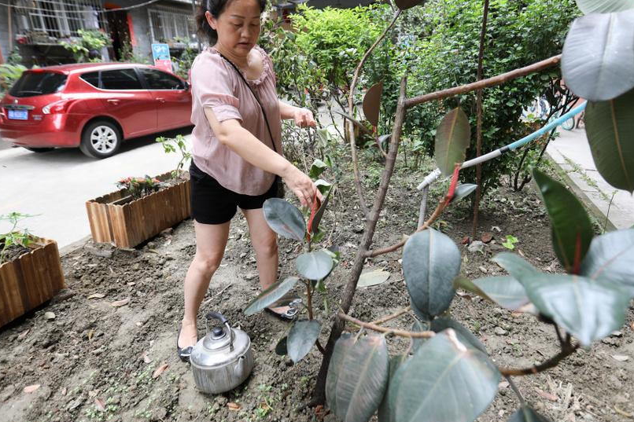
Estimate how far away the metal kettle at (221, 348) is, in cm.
143.4
